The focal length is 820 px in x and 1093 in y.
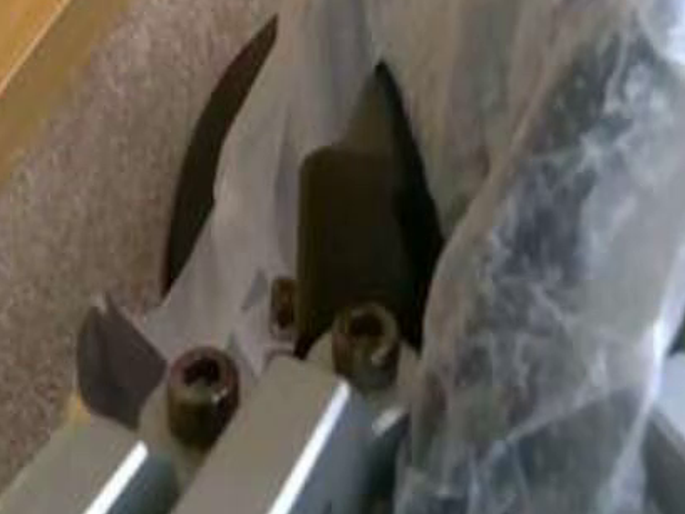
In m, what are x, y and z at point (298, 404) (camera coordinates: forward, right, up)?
(0.093, -0.005, -0.012)

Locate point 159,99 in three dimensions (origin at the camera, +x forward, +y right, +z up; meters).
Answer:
(0.403, -0.091, 0.059)

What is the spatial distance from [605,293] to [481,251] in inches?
0.52

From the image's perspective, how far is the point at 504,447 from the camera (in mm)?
90

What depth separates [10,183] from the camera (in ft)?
1.231

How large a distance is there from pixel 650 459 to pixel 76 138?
1.129ft

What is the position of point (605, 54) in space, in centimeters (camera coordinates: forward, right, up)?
(8.6, 2.8, 1.6)

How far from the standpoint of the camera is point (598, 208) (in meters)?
0.086

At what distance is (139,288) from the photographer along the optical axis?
0.389 metres

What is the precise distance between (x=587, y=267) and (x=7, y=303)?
334mm

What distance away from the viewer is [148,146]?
0.399m

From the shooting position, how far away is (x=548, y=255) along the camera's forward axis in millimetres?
87

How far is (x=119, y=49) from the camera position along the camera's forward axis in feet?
1.310

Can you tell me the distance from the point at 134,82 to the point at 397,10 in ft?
0.953

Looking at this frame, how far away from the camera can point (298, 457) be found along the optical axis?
0.087 m

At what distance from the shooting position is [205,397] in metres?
0.100
